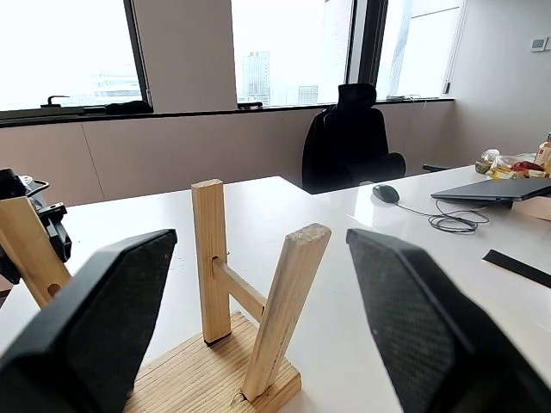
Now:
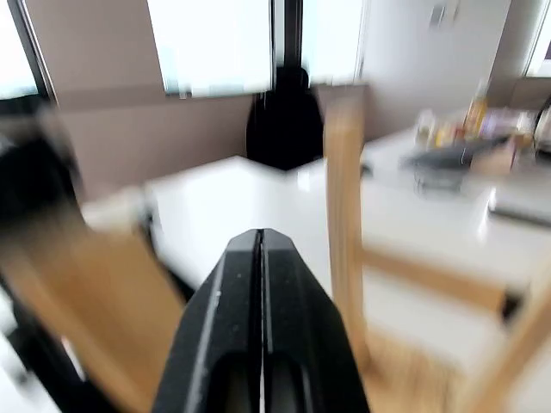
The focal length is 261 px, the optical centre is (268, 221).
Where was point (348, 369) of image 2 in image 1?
on the gripper
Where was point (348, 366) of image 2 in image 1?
on the gripper
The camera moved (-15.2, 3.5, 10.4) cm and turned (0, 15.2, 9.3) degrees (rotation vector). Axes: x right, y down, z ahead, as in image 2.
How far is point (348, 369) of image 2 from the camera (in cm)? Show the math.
In image 1: it moves with the camera, so can't triangulate
Depth by eye ≈ 5.4 cm
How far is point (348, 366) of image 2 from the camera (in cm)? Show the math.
In image 1: it moves with the camera, so can't triangulate
Depth by eye ≈ 5.5 cm
